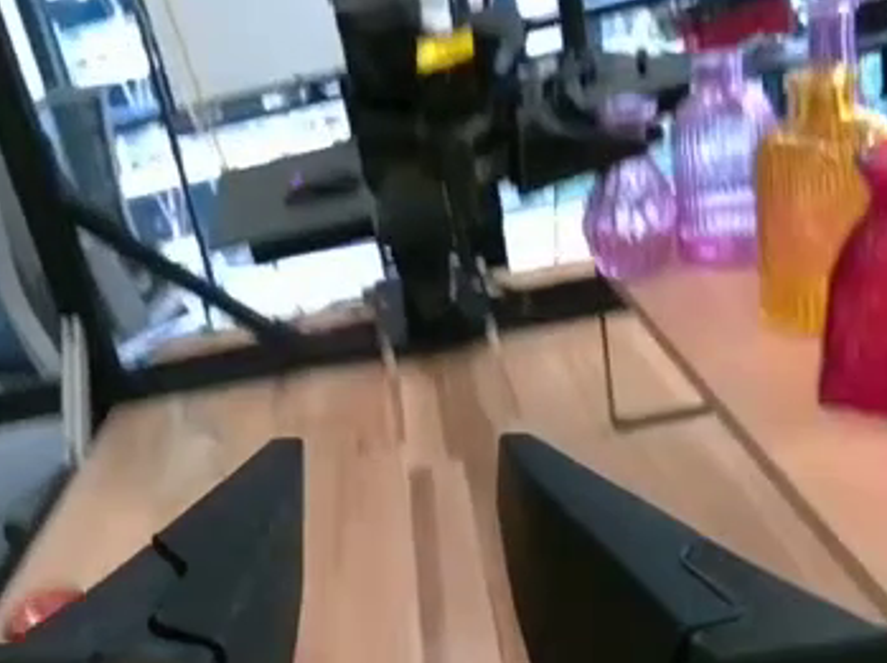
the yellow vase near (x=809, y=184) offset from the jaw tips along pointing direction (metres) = 0.304
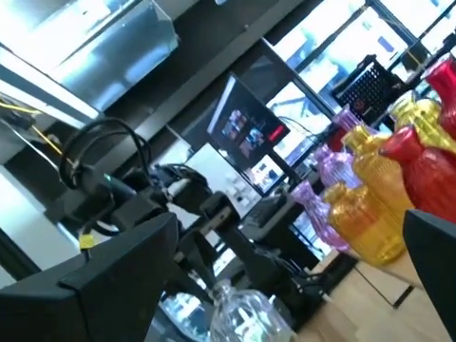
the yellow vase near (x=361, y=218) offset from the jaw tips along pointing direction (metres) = 0.191
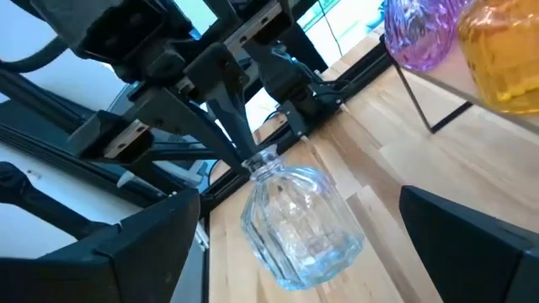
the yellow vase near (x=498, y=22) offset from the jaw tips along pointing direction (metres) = 0.078
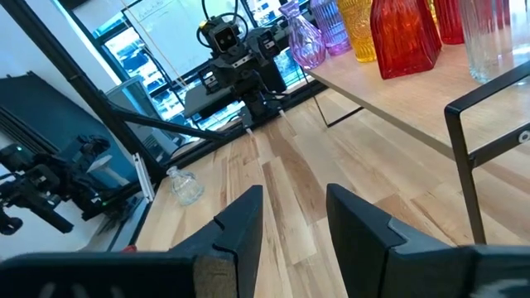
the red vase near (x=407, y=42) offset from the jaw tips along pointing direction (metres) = 0.188
